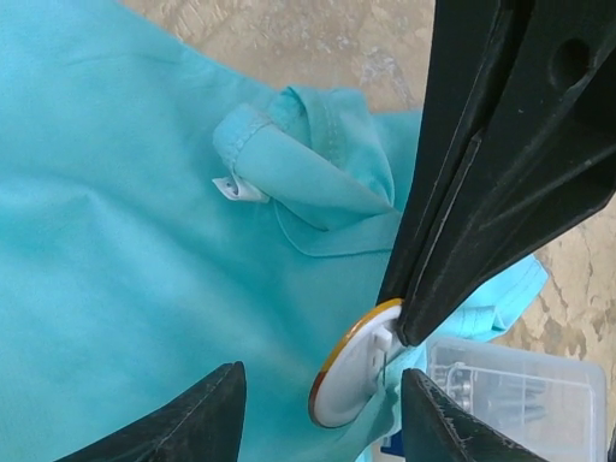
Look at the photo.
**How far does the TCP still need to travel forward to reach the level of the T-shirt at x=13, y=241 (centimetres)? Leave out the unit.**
5.5

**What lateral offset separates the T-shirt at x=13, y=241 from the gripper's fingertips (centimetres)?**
11.2 to the left

